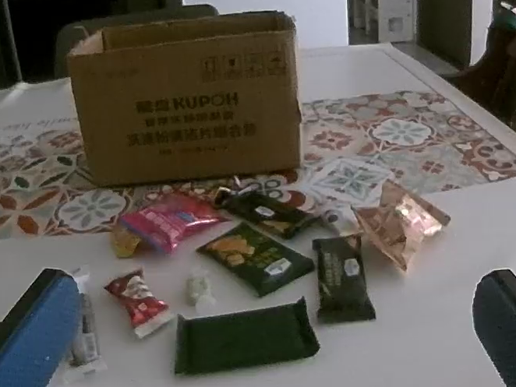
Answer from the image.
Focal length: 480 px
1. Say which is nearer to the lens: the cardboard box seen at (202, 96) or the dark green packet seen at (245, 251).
The dark green packet
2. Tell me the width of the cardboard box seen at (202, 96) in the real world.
22.5 centimeters
